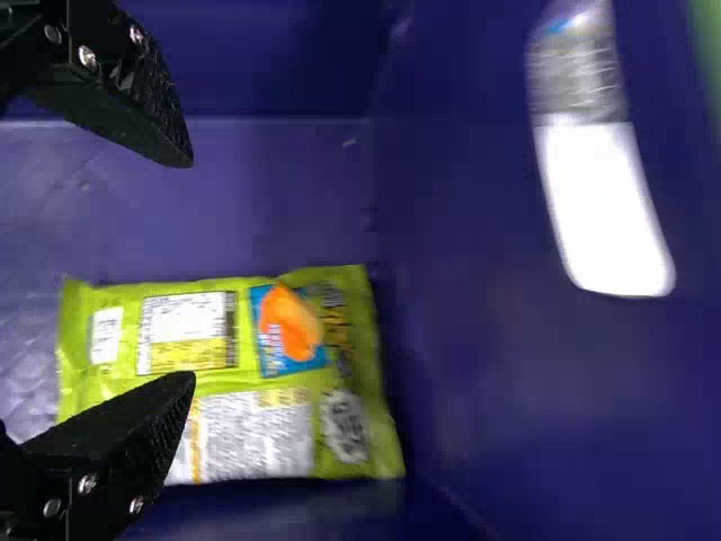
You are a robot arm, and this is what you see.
Estimate the real-world distance between the spot at x=103, y=184 and the spot at x=257, y=423. (Unit: inches) Return JSON. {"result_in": 9.5}
Please estimate how far the snack bag at x=272, y=433 lies from the spot at x=436, y=355. (Unit: inches) Return JSON. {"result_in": 4.7}
Any idea how far the spot at x=8, y=246 is from the spot at x=409, y=519 in inches? Return JSON. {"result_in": 14.4}
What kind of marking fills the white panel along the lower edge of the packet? Lines of small printed text
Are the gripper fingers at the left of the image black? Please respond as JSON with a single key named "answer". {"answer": "yes"}
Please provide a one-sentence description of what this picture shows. A yellow-green printed packet lies on the floor of a dark blue container, with black gripper fingers at the left and a blurred white object at the upper right.
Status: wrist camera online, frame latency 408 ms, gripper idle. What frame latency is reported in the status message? 408 ms
How far away does the spot at x=436, y=355 sit from the point where this was shot in inches? Return JSON. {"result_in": 10.8}
